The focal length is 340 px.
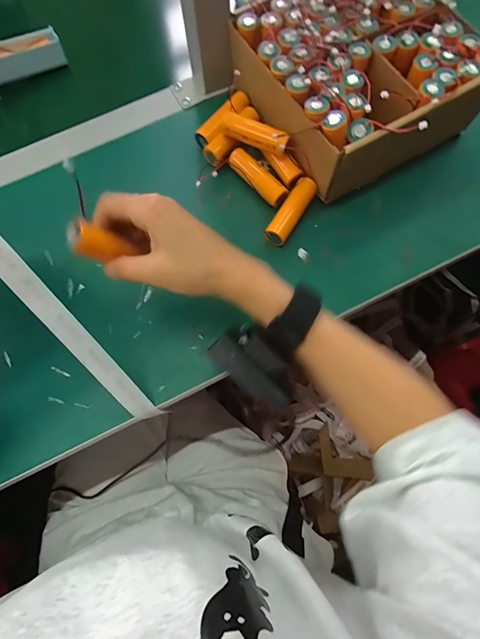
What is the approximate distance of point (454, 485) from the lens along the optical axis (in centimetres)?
19.7

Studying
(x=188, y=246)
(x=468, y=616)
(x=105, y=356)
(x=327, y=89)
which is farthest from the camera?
(x=327, y=89)

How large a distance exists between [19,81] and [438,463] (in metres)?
0.590

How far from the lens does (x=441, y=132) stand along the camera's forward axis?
35.8cm

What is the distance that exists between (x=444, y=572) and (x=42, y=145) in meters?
0.515

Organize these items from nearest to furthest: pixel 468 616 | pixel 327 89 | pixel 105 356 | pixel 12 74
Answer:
1. pixel 468 616
2. pixel 105 356
3. pixel 327 89
4. pixel 12 74

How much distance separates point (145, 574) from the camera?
0.200 m

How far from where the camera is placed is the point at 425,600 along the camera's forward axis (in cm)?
14.6

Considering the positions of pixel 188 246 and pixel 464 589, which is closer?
pixel 464 589

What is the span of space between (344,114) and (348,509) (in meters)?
0.324

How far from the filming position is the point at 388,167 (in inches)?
14.24

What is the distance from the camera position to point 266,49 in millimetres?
326

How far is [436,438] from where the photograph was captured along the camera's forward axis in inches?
8.82

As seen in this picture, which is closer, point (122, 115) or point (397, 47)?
point (397, 47)

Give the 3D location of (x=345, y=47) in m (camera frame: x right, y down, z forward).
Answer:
(0.097, -0.250, 0.325)

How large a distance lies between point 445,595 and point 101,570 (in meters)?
0.195

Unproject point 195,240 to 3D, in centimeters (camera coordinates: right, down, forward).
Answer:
(-3.0, -5.2, 23.2)

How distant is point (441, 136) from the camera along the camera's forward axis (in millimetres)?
367

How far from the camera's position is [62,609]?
0.637ft

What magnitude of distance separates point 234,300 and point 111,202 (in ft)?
0.360

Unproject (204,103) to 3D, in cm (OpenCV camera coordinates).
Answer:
(-4.2, -25.0, 40.6)

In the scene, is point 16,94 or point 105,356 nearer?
point 105,356

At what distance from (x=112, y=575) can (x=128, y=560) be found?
1.1 cm
